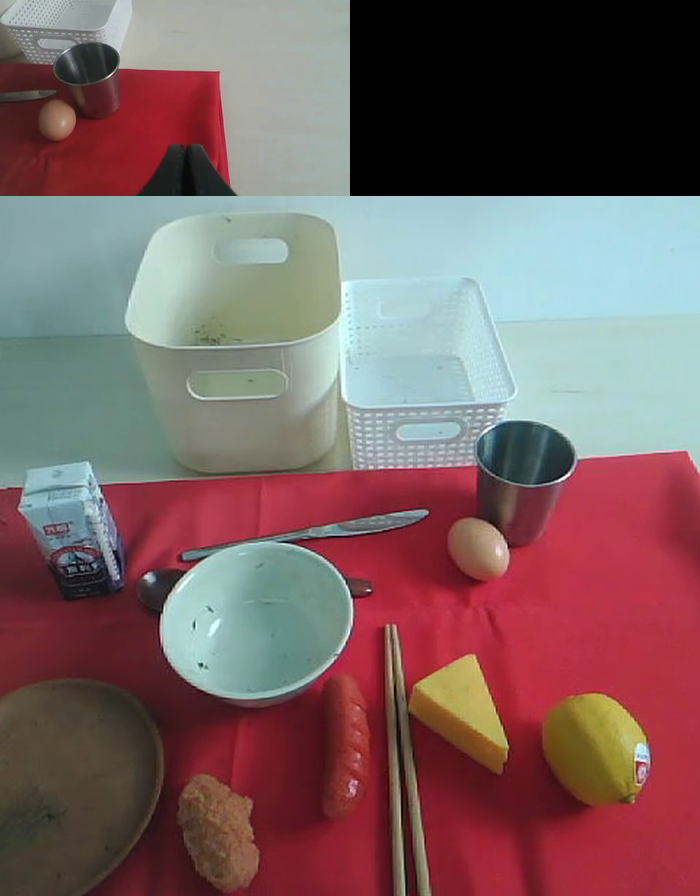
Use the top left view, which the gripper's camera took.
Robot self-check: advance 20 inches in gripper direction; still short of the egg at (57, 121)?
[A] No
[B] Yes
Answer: A
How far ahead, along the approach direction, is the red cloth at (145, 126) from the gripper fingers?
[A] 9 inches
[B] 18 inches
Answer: A
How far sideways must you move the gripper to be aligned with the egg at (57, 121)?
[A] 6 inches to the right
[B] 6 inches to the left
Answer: B
